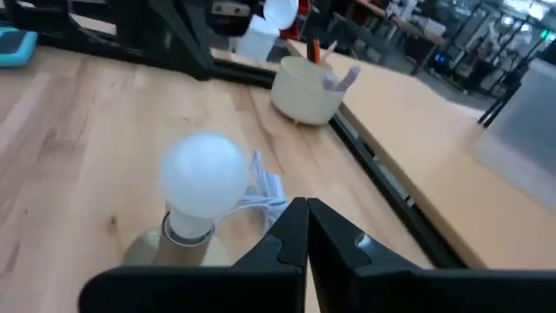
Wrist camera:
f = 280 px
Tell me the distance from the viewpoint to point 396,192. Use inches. 18.5in.
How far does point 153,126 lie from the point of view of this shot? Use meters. 0.391m.
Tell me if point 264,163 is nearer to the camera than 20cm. No.
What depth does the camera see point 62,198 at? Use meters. 0.266m.
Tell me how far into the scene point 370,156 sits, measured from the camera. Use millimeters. 532mm.
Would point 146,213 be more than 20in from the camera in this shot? No.
